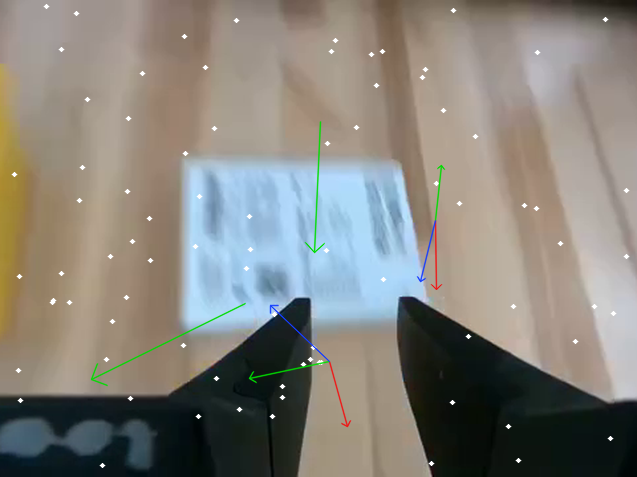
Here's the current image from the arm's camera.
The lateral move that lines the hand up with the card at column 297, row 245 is 21 mm left.
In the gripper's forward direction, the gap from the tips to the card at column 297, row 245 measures 103 mm.
